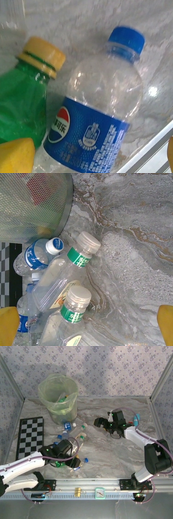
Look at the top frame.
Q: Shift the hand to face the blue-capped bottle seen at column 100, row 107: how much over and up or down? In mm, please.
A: Move 0mm to the right and 3mm up.
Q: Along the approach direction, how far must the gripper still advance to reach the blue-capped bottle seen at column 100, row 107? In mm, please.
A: 32mm forward.
